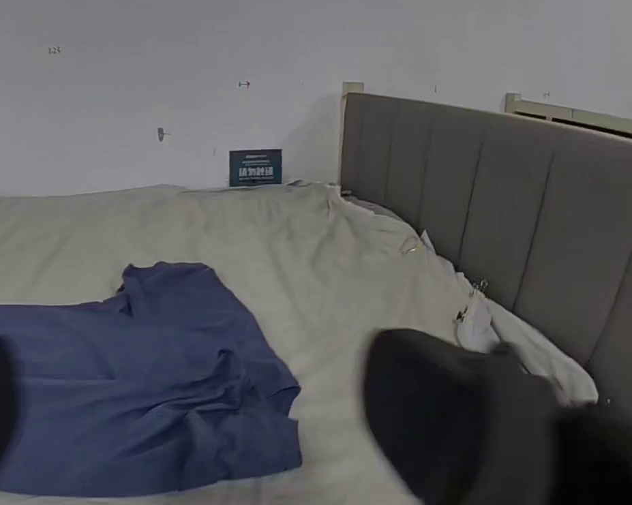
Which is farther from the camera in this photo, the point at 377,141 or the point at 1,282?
the point at 377,141

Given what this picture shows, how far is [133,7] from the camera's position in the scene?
0.894 meters

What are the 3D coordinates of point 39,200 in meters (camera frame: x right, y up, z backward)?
(-0.801, 0.123, -0.927)

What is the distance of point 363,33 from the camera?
1.182 metres

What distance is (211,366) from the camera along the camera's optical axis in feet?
1.560

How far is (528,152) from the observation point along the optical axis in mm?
531

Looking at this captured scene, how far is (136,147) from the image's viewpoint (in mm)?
1082

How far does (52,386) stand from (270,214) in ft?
2.201

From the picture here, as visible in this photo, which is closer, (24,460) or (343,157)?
(24,460)

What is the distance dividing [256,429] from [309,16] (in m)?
1.168

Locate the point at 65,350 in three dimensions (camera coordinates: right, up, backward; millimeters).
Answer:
(-321, -152, -445)

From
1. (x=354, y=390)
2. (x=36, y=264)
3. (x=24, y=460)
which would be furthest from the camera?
(x=36, y=264)

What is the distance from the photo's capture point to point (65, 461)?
0.310 meters

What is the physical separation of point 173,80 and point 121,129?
0.753 feet

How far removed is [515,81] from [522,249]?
1.306m

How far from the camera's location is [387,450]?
0.320 ft

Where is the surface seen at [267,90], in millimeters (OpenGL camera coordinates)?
(-140, 509, -1154)

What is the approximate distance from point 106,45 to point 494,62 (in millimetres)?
1499

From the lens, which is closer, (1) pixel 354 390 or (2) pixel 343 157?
(1) pixel 354 390

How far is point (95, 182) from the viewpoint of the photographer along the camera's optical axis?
108.0 cm

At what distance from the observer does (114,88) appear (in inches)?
38.60

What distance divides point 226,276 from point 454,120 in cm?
50.8

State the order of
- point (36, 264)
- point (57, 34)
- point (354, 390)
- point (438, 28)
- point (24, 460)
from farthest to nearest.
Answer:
1. point (438, 28)
2. point (57, 34)
3. point (36, 264)
4. point (354, 390)
5. point (24, 460)
